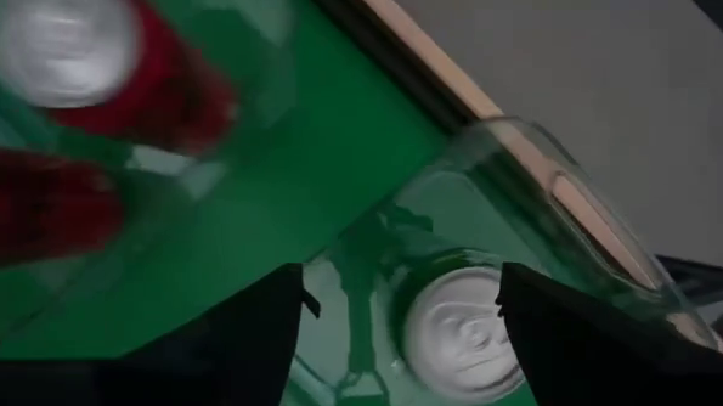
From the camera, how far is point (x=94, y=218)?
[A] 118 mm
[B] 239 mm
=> [B]
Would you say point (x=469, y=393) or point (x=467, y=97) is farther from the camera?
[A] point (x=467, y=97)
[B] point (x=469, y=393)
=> [A]
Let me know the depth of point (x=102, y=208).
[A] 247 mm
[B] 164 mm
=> [A]
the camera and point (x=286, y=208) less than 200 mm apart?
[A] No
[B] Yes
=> [A]
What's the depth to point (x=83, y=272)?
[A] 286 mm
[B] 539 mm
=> [A]
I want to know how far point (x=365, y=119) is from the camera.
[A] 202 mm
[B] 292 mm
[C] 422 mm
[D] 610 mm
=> [B]
